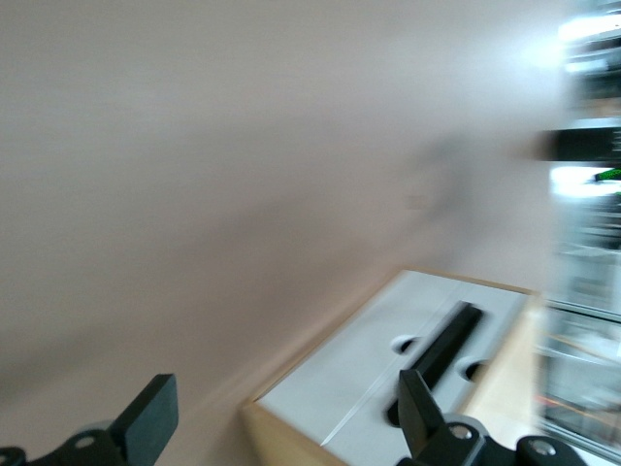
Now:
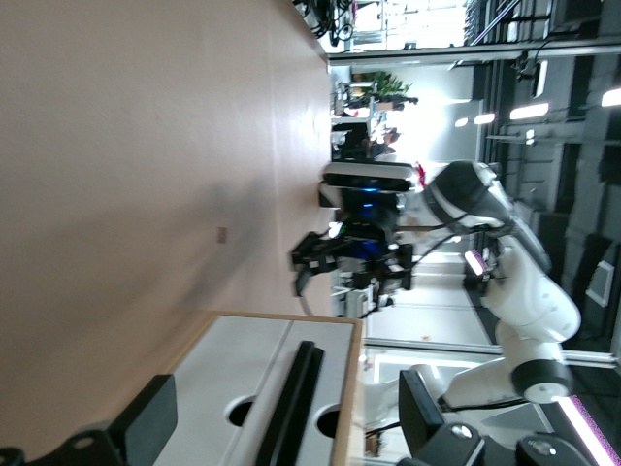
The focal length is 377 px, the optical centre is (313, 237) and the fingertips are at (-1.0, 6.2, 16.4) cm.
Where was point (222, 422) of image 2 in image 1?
[388, 349]
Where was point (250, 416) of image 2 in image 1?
[409, 350]
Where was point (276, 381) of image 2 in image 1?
[436, 329]
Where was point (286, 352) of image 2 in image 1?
[449, 308]
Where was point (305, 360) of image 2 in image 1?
[461, 317]
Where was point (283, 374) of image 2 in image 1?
[443, 325]
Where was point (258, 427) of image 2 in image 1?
[411, 360]
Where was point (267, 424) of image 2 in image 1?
[417, 359]
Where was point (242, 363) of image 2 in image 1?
[414, 310]
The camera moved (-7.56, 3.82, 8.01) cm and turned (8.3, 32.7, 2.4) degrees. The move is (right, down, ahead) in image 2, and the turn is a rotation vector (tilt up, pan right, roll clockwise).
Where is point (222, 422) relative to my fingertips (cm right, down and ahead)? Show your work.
Same point in image 1: (388, 349)
Lens distortion: small
Corrected for the turn = (388, 349) rotated by (-8.3, -32.7, -2.4) degrees = (169, 422)
Disparity in x = 169 - 222 = -53 px
Pixels from centre = 169 - 313 = -144 px
Depth = (focal length · move right - pixels from centre · move ahead) / disparity = (377 · (-7.56) - (-144) · 8.01) / (-53) = (-2850.12 - (-1153.44)) / (-53) = -1696.68 / (-53) = 32.0 cm
Right of the camera ≈ -7.8 cm
Down from the camera ≈ 15.9 cm
Offset = (right, down, depth) - fingertips = (-7.8, 15.9, 32.0) - (-1.0, 6.2, 16.4) = (-6.8, 9.7, 15.6) cm
If I closed now, would that point be between the fingertips? no
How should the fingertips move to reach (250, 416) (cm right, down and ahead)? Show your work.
Same point in image 1: (409, 350)
Lens distortion: small
Corrected for the turn = (409, 350) rotated by (-8.3, -32.7, -2.4) degrees = (193, 417)
Disparity in x = 193 - 250 = -57 px
Pixels from centre = 193 - 313 = -120 px
Depth = (focal length · move right - pixels from centre · move ahead) / disparity = (377 · (-7.56) - (-120) · 8.01) / (-57) = (-2850.12 - (-961.2)) / (-57) = -1888.92 / (-57) = 33.1 cm
Right of the camera = (x - centre x) · depth / focal length = (250 - 313) · 33.1 / 377 = -5.5 cm
Down from the camera = (y - centre y) · depth / focal length = (416 - 237) · 33.1 / 377 = 15.7 cm
Offset = (right, down, depth) - fingertips = (-5.5, 15.7, 33.1) - (-1.0, 6.2, 16.4) = (-4.5, 9.5, 16.7) cm
If I closed now, would that point be between the fingertips? no
